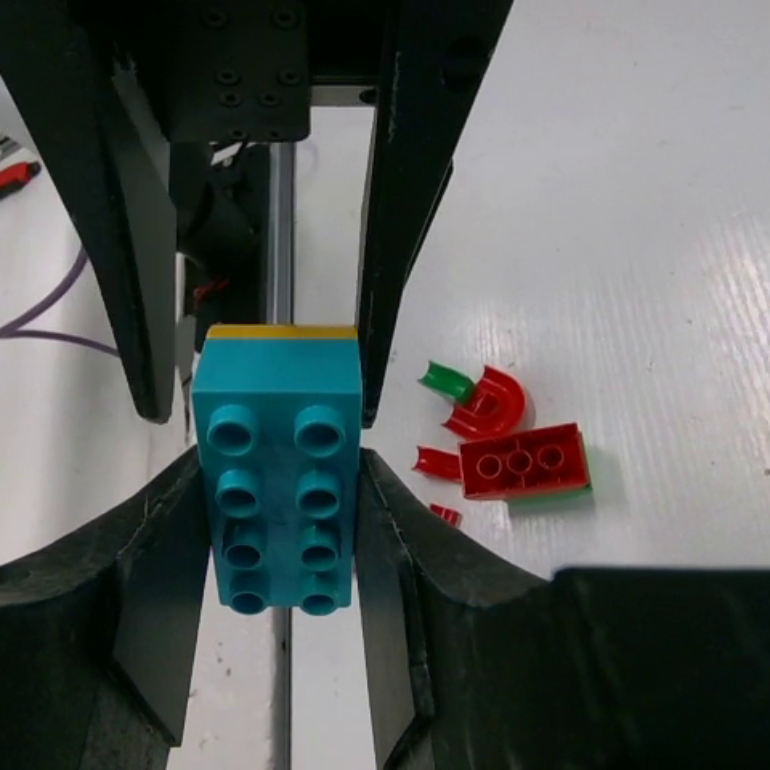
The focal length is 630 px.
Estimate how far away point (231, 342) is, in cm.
12.7
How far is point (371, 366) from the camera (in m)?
0.14
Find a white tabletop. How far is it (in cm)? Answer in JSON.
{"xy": [663, 241], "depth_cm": 36.5}
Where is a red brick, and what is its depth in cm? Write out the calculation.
Position in the image: (523, 462)
Edge pixels: (461, 474), (584, 455)
Size in the image = √((584 − 461)² + (474 − 455)²) = 124 px
Actual size ≈ 6.4 cm
Depth = focal length × actual size / size in the image = 630 × 6.4 / 124 = 32.5 cm
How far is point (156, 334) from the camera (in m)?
0.14
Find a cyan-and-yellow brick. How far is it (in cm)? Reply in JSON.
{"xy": [278, 466], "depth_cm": 12.4}
